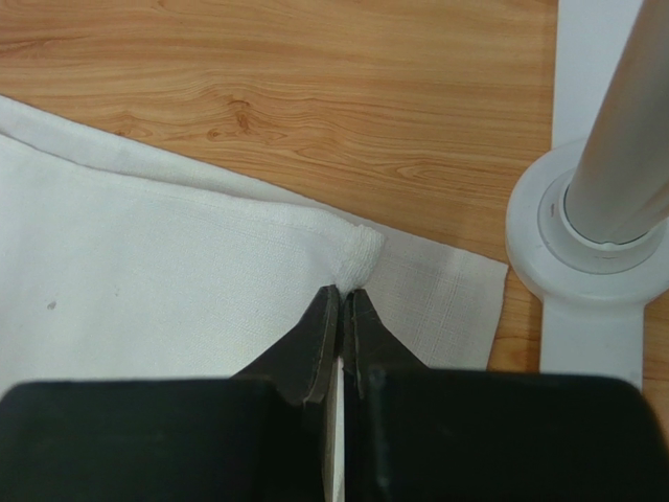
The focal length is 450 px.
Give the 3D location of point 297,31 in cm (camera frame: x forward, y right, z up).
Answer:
(24.0, -2.0, 11.8)

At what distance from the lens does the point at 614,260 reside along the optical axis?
0.132m

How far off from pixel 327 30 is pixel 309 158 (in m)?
0.070

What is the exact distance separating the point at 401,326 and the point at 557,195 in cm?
7.9

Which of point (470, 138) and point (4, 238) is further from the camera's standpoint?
point (4, 238)

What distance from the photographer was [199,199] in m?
0.238

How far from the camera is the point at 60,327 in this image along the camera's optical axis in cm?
26.8

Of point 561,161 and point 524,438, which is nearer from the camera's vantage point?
point 524,438

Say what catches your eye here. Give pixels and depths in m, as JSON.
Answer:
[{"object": "white pole stand", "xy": [603, 250], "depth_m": 0.125}]

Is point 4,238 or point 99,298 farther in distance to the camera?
point 4,238

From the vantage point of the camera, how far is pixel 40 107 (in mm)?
323

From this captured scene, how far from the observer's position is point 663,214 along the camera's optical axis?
0.310ft

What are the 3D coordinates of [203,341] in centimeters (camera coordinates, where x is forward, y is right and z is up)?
(22.4, -6.5, -4.5)

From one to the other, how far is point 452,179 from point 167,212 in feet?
0.498

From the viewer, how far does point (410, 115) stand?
205 millimetres

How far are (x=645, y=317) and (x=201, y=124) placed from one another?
231 millimetres

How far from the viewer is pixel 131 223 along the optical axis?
0.256m

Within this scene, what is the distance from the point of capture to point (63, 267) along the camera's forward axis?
0.275 metres
